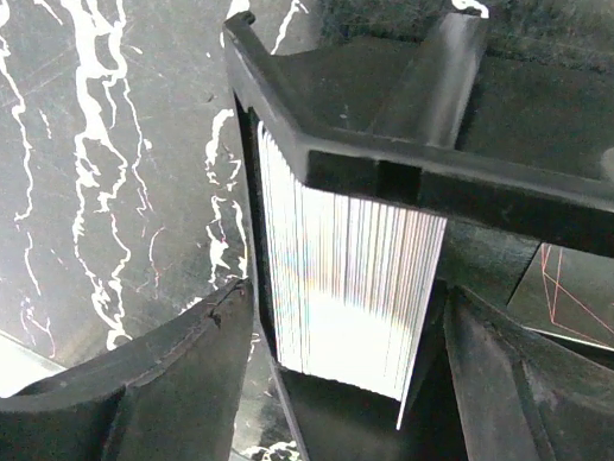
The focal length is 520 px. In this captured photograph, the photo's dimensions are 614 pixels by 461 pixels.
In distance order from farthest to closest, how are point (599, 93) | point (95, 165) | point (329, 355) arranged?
point (95, 165), point (329, 355), point (599, 93)

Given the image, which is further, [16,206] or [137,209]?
[16,206]

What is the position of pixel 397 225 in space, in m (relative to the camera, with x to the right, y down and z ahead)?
(0.019, -0.001, 0.108)

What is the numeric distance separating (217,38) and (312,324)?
95mm

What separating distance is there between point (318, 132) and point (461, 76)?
43 mm

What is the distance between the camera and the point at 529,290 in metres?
0.175

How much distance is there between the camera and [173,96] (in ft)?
0.611

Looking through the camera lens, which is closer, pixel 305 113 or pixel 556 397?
pixel 556 397

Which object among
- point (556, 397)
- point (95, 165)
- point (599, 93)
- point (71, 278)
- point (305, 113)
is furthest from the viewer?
point (71, 278)

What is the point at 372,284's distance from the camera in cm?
12.2

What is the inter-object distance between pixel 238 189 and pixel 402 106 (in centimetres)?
11.3

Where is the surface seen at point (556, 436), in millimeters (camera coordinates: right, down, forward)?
(33, 27, 64)

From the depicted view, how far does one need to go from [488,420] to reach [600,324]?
10.0cm

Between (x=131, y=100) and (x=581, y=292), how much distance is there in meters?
0.174

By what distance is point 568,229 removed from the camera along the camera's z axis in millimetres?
76

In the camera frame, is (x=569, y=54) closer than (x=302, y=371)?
Yes

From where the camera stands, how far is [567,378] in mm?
77

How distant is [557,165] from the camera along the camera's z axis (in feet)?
0.286

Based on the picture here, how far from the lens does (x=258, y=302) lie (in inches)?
5.59

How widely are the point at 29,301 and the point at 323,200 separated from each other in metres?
0.277

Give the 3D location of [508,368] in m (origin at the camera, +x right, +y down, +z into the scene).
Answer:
(0.034, 0.023, 0.084)

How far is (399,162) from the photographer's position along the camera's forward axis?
0.080 meters

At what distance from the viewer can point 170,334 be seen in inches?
4.13
